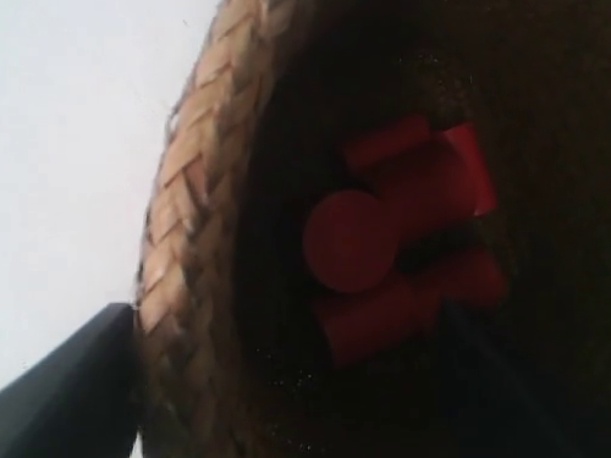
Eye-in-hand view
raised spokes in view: False.
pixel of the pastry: Not in frame.
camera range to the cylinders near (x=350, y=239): 31.0 cm.
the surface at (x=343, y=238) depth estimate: 30.9 cm.
